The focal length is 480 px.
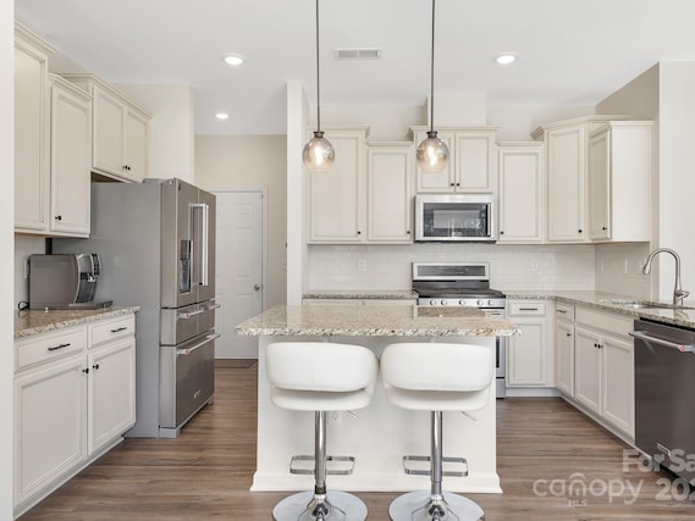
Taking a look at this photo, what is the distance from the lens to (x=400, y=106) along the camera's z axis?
15.2 ft

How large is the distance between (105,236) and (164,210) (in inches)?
16.6

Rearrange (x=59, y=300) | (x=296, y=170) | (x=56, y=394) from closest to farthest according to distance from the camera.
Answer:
(x=56, y=394)
(x=59, y=300)
(x=296, y=170)

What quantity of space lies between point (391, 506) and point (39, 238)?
8.93 ft

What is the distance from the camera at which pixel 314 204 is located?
436cm

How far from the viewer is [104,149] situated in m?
3.35

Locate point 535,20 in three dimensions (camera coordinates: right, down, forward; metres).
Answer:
(1.18, -1.51, 2.96)

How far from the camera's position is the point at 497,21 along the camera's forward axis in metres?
2.98

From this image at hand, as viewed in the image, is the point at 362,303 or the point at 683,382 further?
the point at 362,303

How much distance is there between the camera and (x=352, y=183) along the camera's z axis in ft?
14.2

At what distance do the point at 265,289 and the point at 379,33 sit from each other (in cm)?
323

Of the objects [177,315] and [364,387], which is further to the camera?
[177,315]

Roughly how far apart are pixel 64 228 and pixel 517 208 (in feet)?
11.7

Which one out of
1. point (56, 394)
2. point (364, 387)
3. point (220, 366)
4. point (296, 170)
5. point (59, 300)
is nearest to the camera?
point (364, 387)

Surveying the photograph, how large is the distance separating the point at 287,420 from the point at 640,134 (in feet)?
11.1

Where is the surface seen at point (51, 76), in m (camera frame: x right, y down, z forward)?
(-1.71, -1.07, 2.80)

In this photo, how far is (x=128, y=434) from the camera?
326cm

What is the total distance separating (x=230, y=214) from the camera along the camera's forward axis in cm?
563

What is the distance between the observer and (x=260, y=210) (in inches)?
221

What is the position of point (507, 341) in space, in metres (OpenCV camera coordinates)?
(1.38, 0.69, 4.08)

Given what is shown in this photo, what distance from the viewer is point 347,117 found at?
15.2 feet

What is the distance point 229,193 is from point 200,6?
2.91 meters
